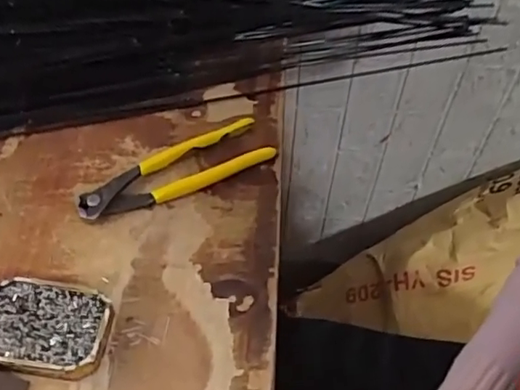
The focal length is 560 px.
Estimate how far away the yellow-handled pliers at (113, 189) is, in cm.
47.6
